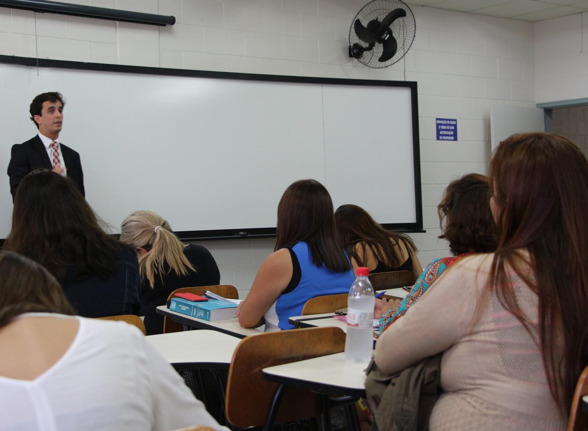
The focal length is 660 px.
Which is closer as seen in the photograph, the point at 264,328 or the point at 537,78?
the point at 264,328

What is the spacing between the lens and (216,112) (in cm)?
488

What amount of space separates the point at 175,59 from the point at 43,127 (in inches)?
42.7

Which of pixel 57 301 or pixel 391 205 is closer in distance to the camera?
pixel 57 301

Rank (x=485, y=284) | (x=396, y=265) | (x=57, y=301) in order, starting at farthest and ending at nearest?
(x=396, y=265) → (x=485, y=284) → (x=57, y=301)

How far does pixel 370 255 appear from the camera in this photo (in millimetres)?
3534

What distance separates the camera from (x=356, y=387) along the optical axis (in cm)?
162

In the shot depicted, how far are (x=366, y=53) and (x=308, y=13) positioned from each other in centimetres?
59

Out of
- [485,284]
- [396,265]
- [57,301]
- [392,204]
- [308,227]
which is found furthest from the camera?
[392,204]

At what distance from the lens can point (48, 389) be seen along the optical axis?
0.98m

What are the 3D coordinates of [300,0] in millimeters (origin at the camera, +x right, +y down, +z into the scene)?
(55, -1719, 5311)

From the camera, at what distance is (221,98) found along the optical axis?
4904mm

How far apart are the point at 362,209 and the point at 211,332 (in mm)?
1442

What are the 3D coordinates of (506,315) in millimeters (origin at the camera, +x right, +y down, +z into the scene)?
(453, 212, 1414)

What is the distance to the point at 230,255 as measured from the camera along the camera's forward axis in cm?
503

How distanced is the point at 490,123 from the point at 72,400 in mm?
5875

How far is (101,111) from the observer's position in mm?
4466

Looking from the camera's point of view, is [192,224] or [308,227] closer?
[308,227]

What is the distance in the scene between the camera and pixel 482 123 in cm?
629

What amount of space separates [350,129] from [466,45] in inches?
62.5

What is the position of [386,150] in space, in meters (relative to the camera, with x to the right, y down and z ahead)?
(0.78, -0.55, 5.63)

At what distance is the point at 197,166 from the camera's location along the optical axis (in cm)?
482

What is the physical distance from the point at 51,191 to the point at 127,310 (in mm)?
524
